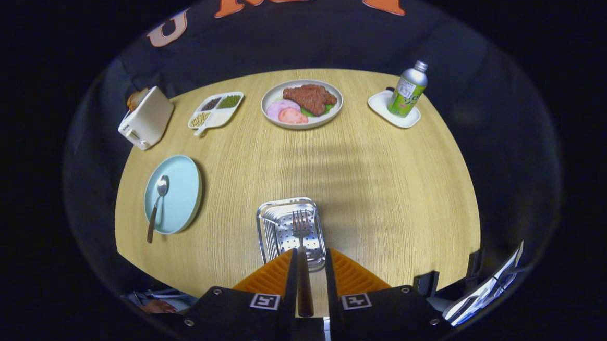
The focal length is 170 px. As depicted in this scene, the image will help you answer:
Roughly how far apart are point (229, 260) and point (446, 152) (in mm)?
591

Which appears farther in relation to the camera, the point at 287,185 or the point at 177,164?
the point at 177,164

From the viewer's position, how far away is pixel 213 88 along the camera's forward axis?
1.805ft

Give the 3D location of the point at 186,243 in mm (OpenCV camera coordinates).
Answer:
(-265, 179, 279)

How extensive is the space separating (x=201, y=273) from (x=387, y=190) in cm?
43.8

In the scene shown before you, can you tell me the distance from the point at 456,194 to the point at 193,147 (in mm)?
692

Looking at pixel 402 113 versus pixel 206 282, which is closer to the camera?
pixel 206 282

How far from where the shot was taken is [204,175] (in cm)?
35.2

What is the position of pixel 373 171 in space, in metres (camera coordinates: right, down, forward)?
(0.140, 0.001, 0.325)

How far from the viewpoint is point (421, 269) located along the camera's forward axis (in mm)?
218

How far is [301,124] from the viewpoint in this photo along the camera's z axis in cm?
36.0

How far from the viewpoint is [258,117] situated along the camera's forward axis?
0.42 m

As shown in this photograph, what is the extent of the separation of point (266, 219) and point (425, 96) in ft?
2.21

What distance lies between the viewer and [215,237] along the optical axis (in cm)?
28.5

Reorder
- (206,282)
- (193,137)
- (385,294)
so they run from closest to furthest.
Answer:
(385,294)
(206,282)
(193,137)

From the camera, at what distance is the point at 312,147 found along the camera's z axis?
0.36 metres

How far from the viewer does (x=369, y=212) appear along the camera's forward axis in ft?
0.94

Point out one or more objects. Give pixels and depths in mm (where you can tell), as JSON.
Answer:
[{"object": "fork", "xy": [302, 249]}, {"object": "blue plate", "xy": [183, 197], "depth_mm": 321}, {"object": "metal tray", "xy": [266, 223], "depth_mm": 279}]
